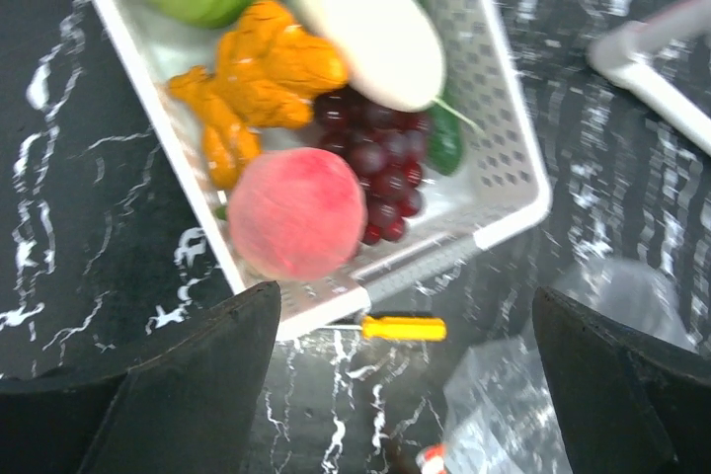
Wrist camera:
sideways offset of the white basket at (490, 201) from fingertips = right: 6.6 cm
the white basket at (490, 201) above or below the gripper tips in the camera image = above
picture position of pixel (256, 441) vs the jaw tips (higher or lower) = lower
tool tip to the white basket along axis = 16.3 cm
